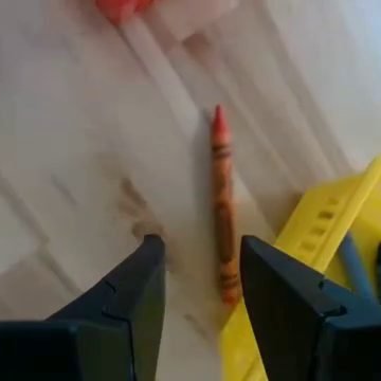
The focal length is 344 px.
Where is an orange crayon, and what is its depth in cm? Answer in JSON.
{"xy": [224, 201], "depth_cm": 16.1}
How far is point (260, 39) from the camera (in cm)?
16.3
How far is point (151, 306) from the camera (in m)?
0.071
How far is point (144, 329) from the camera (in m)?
0.065
